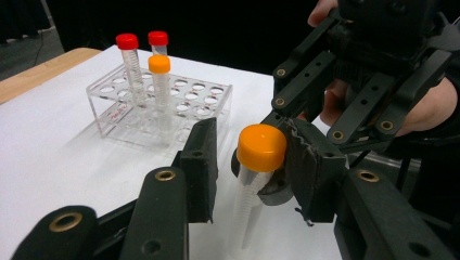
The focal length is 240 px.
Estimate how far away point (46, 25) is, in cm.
208.6
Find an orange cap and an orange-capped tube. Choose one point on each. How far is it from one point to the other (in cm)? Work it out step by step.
Orange cap: pixel (158, 61), depth ≈ 22.8 cm
Orange-capped tube: pixel (260, 150), depth ≈ 9.7 cm
Offset in the image plane ≈ 11.1 cm
Depth offset = 22.8 - 9.7 = 13.1 cm
Distance = √(offset in the image plane² + depth offset²) = √(11.1² + 13.1²) = 17.2 cm
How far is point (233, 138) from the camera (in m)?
0.33
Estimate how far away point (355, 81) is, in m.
0.15
